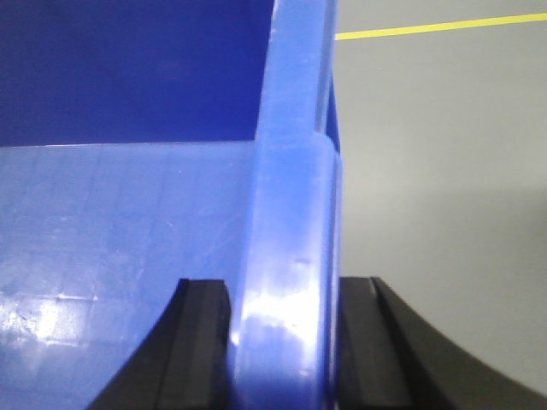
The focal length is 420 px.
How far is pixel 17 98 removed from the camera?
0.298m

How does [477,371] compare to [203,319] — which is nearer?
[477,371]

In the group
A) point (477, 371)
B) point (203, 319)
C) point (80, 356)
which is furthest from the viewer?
point (80, 356)

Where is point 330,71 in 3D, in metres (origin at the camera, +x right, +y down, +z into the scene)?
(0.018, -0.038, 0.132)

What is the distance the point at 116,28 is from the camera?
0.235 meters

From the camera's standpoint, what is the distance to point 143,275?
28.6 centimetres

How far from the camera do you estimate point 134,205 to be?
0.312m

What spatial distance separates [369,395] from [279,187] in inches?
1.98

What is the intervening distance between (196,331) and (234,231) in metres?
0.196

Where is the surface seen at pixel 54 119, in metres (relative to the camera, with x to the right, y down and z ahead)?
(-0.157, -0.053, 0.307)

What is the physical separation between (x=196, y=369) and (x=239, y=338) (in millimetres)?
13

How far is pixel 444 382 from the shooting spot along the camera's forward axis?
0.226 feet

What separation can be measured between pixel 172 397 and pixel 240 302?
25mm

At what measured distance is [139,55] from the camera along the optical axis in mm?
245

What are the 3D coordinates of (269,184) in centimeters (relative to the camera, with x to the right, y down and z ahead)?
(-0.1, -0.2, 10.6)

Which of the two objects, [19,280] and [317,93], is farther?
[19,280]

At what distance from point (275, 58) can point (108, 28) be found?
156 millimetres

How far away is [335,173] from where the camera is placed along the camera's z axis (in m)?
0.108

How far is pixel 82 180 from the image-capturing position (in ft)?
1.093

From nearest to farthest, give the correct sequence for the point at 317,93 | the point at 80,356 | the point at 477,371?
the point at 477,371 < the point at 317,93 < the point at 80,356

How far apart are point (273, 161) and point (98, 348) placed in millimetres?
226

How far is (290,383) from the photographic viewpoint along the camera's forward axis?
0.275 ft

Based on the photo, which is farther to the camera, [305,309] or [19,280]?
[19,280]
